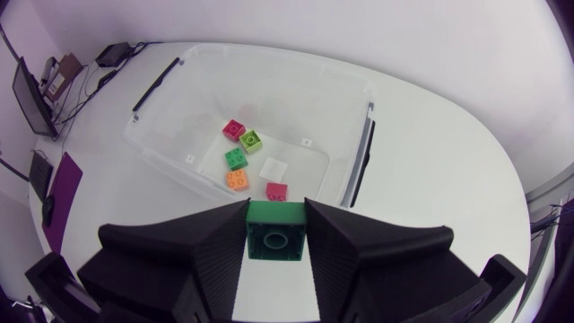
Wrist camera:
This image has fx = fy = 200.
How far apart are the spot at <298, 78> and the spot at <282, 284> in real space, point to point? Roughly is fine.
31 centimeters

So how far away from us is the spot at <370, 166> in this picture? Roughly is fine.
The depth is 35 centimeters.

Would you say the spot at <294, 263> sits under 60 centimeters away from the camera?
Yes.

